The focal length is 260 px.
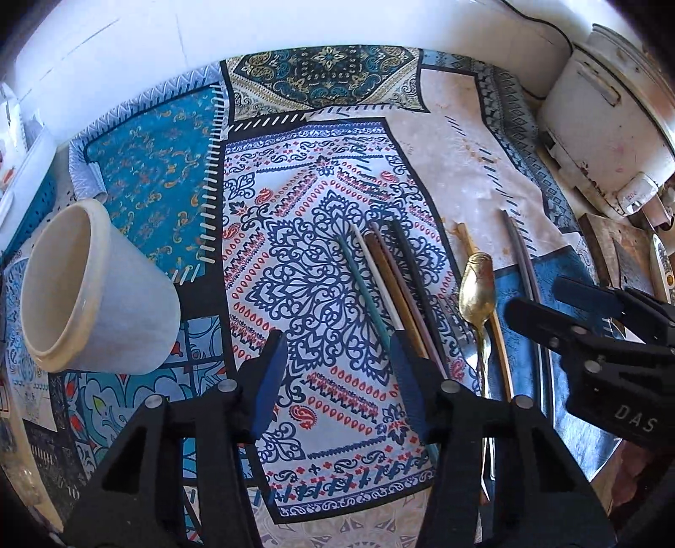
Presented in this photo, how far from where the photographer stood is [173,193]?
0.675ft

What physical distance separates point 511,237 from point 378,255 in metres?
0.150

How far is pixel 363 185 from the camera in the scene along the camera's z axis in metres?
0.224

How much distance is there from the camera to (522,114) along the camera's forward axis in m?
0.273

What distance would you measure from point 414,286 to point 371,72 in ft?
0.918

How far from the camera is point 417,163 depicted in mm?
242

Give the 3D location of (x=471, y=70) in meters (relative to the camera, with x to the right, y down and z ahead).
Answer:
(0.202, -0.307, 0.265)

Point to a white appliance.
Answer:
(603, 118)

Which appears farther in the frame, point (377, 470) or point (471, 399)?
point (377, 470)

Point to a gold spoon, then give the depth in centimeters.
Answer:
[477,287], 17.6 centimeters

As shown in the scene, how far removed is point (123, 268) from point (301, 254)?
0.408ft

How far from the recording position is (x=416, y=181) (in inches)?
9.13

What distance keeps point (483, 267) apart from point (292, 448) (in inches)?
7.48

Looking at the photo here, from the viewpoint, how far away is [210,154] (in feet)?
0.742

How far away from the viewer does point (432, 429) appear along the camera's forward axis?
0.061 metres

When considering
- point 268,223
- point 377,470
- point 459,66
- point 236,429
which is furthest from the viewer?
point 459,66

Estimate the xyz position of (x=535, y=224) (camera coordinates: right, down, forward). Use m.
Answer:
(0.227, -0.054, 0.232)

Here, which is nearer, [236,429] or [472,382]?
[236,429]

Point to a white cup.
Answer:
[101,291]

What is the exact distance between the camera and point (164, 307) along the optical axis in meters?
0.142
